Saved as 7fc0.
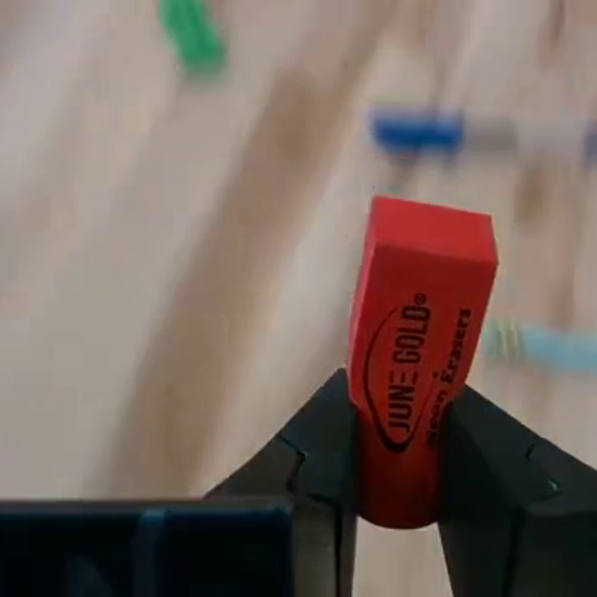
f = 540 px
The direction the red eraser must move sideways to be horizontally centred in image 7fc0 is left.
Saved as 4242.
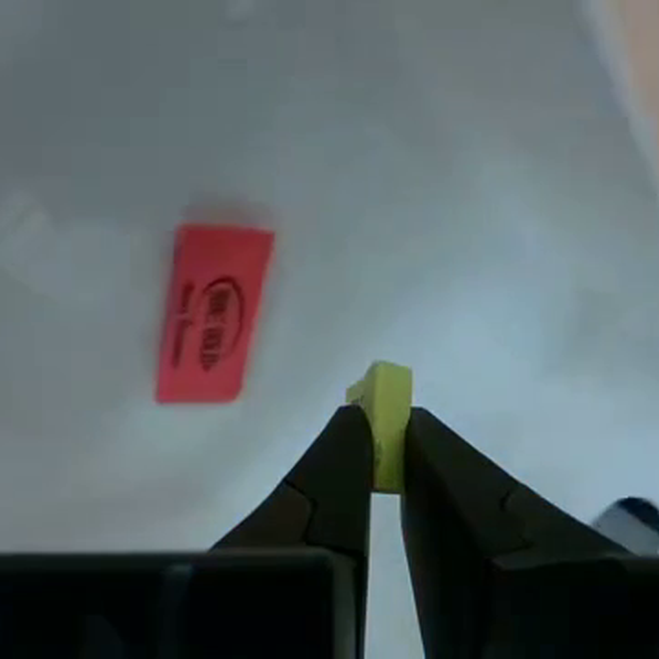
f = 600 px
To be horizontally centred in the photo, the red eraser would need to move right.
